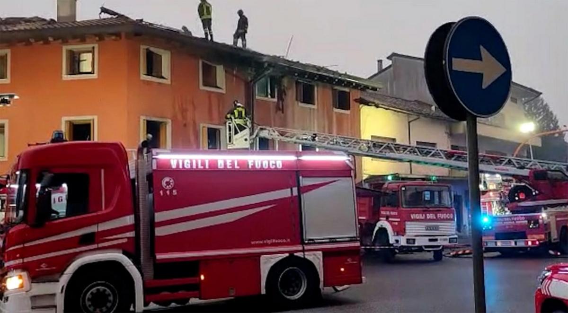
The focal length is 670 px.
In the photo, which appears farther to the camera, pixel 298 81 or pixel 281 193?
pixel 298 81

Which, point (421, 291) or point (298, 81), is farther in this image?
point (298, 81)

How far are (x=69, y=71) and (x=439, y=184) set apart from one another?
10074 mm

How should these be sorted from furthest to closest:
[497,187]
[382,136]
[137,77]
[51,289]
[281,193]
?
[382,136]
[497,187]
[137,77]
[281,193]
[51,289]

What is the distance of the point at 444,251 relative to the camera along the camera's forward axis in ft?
63.8

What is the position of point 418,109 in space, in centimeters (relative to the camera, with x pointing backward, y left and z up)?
(-2555, -513, 178)

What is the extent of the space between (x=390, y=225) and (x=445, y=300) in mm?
7979

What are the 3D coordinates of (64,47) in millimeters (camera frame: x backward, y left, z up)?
(-17422, 5717, 2843)

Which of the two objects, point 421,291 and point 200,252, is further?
point 421,291

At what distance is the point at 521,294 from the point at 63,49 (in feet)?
42.3

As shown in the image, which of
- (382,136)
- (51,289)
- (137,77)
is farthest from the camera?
(382,136)

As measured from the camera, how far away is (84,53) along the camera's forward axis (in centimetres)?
1750

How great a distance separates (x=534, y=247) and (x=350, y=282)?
934cm

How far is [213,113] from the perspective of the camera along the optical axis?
18906 mm

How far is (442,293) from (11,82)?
1250 centimetres

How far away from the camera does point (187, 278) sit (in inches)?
343

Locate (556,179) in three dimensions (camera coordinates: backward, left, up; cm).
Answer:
(-1831, -746, -64)

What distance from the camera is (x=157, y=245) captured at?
8.55 m

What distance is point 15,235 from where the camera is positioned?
777 centimetres

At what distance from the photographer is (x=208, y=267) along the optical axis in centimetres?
879

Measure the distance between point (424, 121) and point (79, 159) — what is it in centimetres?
1959

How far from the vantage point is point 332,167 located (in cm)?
994

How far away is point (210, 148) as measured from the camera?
18484mm
